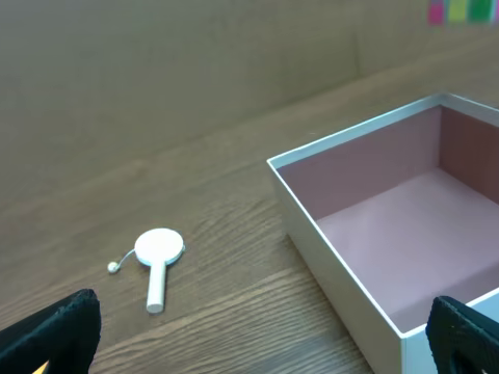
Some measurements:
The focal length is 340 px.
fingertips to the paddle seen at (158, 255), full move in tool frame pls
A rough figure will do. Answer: left: 4 inches, then down: 6 inches, then forward: 8 inches
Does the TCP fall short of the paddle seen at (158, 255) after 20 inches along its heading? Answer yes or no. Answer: no
